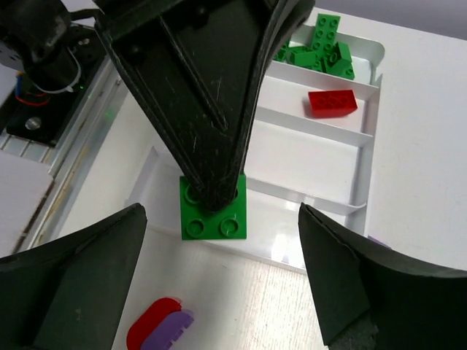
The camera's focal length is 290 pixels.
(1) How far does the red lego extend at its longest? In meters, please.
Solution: roughly 0.064 metres
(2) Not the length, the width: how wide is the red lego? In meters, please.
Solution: roughly 0.037 metres
